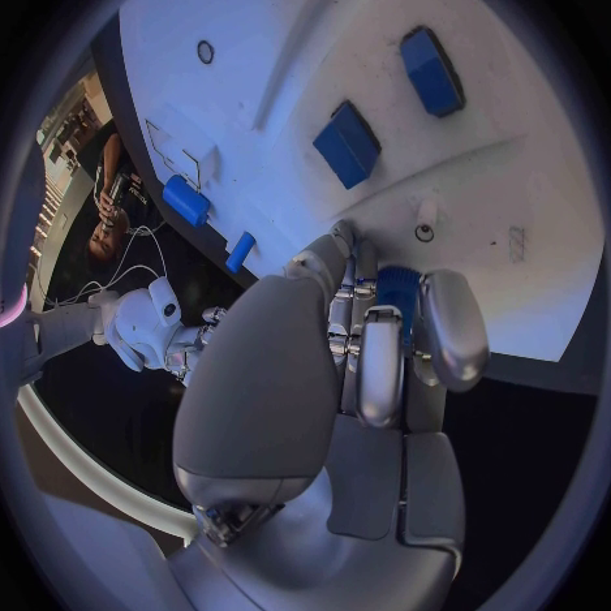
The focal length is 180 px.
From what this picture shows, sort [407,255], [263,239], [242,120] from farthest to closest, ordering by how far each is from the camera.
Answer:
[263,239] > [407,255] > [242,120]

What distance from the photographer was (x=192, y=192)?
7.31 inches

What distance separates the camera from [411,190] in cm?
7.4

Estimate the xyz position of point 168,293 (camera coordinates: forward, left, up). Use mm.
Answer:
(215, 199, 15)

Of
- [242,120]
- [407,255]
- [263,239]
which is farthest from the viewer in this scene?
[263,239]

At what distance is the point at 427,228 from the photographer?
7.3 centimetres

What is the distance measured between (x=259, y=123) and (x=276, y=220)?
78 mm

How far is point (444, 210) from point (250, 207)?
0.161 meters

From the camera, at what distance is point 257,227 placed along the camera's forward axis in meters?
0.185

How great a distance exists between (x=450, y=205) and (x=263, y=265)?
0.751ft

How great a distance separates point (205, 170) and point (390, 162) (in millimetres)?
150

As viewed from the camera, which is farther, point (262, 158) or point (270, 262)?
point (270, 262)

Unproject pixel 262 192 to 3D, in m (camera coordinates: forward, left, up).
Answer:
(0.137, 0.036, 0.077)

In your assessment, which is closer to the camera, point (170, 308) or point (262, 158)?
point (262, 158)

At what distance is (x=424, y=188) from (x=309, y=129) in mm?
62

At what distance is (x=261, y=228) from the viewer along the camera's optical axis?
182mm

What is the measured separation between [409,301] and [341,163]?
0.098 metres

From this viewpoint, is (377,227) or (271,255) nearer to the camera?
(377,227)

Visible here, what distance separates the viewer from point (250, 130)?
0.297ft

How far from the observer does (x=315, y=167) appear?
0.092 metres

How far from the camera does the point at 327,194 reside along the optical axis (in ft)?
0.340

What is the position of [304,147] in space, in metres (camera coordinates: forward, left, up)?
(0.086, 0.001, 0.071)

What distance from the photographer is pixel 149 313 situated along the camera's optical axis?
206 mm
